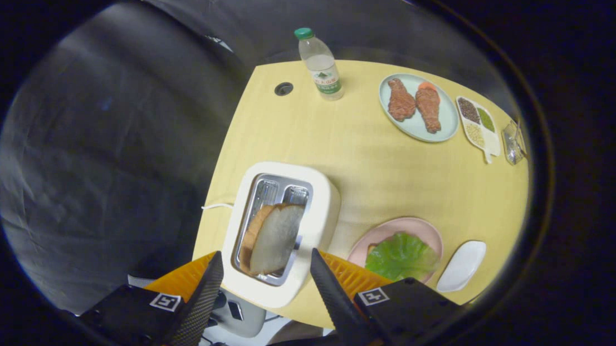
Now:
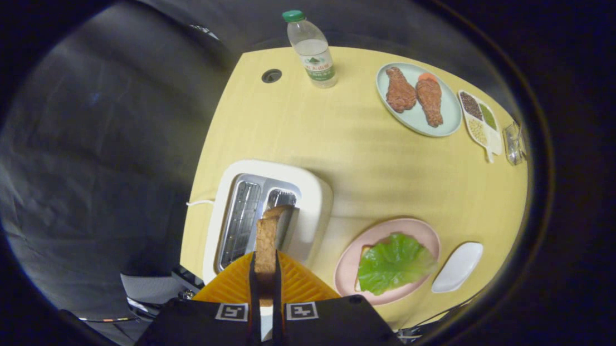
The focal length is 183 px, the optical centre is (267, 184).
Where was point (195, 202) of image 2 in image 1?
[210, 206]
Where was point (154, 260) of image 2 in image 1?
[163, 263]
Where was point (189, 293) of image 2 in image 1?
hidden
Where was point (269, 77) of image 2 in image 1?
[281, 90]
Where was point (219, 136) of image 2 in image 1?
[235, 144]
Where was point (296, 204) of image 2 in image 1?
[308, 203]
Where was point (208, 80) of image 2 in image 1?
[223, 90]
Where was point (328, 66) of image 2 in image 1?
[335, 80]
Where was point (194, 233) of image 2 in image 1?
[208, 236]
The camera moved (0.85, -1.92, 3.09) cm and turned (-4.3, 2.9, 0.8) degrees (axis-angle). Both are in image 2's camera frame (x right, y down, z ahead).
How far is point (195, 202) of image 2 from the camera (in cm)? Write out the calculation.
Match in image 1: (210, 206)
Lens distortion: small
With the camera's turn undone = (210, 206) rotated by (4.3, -2.9, -0.8) degrees = (200, 193)
Parallax in y = 193 − 202 = -9 px, too small to triangulate
Depth ≈ 44.6 cm
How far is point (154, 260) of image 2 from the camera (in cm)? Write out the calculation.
Match in image 1: (163, 263)
Lens distortion: too large to triangulate
Depth ≈ 69.8 cm
